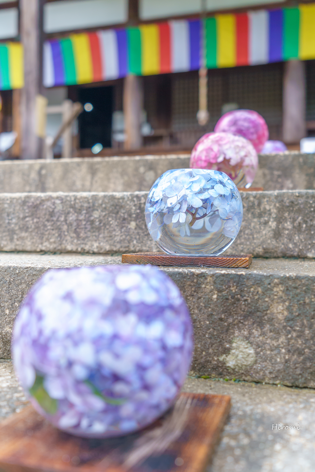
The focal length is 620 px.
Q: How far does the camera sit from the weathered wooden plank near (187, 260)?
A: 96.1 centimeters
Q: Do you think the spot at pixel (270, 359) or the spot at pixel (41, 167) is closer to the camera?
A: the spot at pixel (270, 359)
Q: Need to know the nearer one: the spot at pixel (297, 181) or the spot at pixel (134, 282).
A: the spot at pixel (134, 282)
Q: Judging from the image, how far is the spot at pixel (41, 167) from the weathered wooden plank near (187, 260)?
A: 43.3 centimeters
Q: Judging from the image, how far is the spot at pixel (297, 181) from the spot at pixel (134, 282)?
A: 47.2 centimeters
